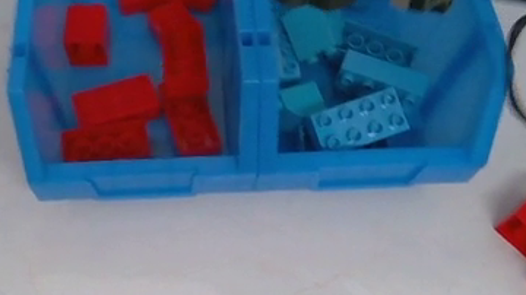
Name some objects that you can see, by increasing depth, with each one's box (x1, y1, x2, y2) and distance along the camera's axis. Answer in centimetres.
1. blue toy brick: [310, 88, 409, 150]; 39.8 cm
2. red toy brick: [165, 98, 222, 156]; 42.0 cm
3. blue toy brick: [281, 82, 326, 117]; 42.2 cm
4. red toy brick: [61, 120, 152, 162]; 42.7 cm
5. blue toy brick: [336, 50, 430, 108]; 43.2 cm
6. red toy brick: [73, 74, 161, 129]; 44.0 cm
7. blue toy brick: [279, 51, 302, 85]; 44.5 cm
8. red toy brick: [64, 4, 110, 67]; 45.4 cm
9. blue toy brick: [342, 20, 416, 67]; 45.5 cm
10. red toy brick: [148, 1, 209, 98]; 46.0 cm

